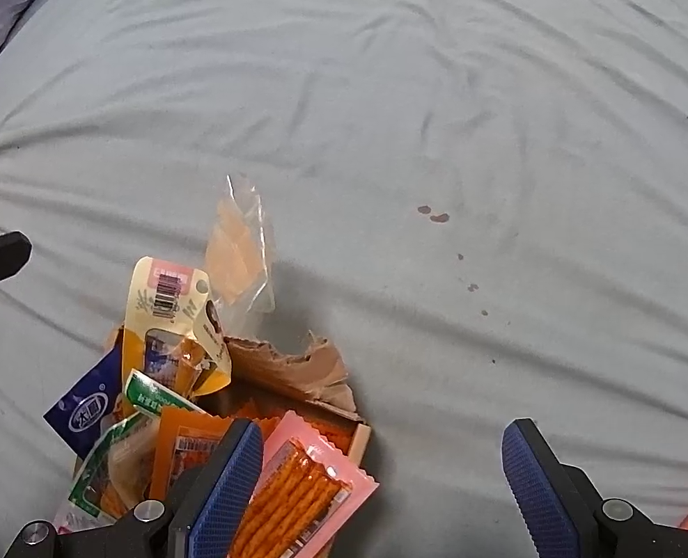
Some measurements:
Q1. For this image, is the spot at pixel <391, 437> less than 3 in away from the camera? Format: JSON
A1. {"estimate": false}

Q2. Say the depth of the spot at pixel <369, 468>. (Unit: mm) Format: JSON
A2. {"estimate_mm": 186}

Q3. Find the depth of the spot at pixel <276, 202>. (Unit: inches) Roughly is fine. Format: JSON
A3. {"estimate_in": 9}

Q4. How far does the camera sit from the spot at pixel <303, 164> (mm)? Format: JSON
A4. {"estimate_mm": 236}

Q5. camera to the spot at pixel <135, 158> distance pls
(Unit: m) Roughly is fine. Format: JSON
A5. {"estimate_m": 0.25}

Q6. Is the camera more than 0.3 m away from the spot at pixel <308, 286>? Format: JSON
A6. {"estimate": false}

